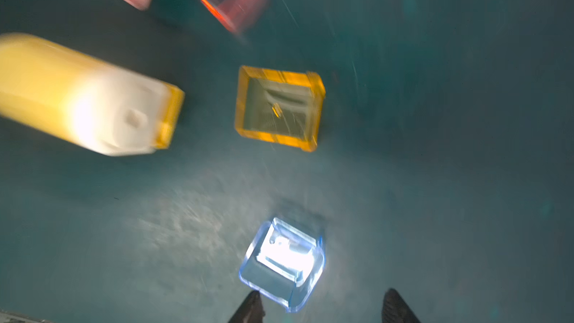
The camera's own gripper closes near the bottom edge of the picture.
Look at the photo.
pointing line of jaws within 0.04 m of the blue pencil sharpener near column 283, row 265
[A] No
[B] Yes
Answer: A
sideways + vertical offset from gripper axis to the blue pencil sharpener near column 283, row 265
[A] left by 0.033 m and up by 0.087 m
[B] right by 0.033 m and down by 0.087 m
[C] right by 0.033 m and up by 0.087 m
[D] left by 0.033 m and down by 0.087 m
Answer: D
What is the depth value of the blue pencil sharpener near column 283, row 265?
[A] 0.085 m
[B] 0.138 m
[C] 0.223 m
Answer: C
